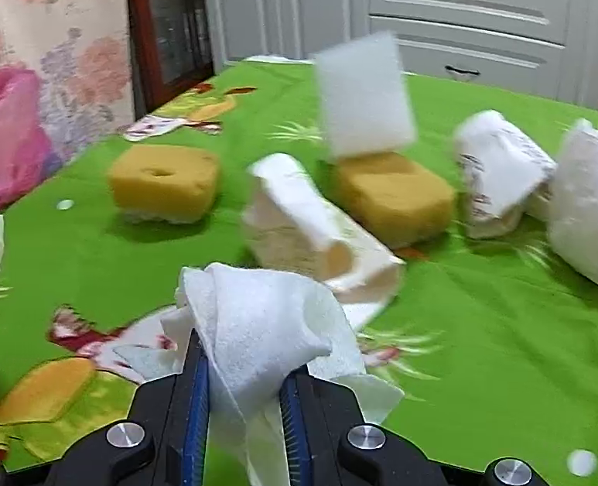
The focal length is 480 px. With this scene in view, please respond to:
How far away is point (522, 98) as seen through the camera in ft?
1.432

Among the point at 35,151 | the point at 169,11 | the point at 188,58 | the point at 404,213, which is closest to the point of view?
the point at 404,213

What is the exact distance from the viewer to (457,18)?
1477 millimetres

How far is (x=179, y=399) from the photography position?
3.45 inches

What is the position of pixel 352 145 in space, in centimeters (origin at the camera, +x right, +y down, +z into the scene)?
(3.1, -5.5, 26.6)

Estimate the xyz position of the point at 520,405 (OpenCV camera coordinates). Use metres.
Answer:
(0.094, 0.068, 0.178)

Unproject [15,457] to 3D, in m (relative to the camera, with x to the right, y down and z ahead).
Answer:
(-0.118, 0.095, 0.164)

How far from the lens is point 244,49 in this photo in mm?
1982

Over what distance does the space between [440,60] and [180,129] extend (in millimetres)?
1463

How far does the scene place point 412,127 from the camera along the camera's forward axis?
26.5cm

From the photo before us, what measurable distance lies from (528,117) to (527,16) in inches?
50.37

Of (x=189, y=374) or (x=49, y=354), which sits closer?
(x=189, y=374)

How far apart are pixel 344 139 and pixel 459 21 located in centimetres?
151.3

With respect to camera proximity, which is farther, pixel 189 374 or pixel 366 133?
pixel 366 133

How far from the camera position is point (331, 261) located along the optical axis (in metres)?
0.208

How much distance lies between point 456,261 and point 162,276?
160 millimetres

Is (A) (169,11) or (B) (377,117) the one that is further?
(A) (169,11)

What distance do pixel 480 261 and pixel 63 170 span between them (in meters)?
0.327

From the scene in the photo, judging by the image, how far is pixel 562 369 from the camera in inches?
7.39

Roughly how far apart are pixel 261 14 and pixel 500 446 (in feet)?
6.478

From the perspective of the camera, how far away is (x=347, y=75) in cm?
26.0

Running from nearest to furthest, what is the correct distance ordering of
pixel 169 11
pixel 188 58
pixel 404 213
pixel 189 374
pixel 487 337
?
pixel 189 374
pixel 487 337
pixel 404 213
pixel 169 11
pixel 188 58

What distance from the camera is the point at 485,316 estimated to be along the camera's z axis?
0.218 meters
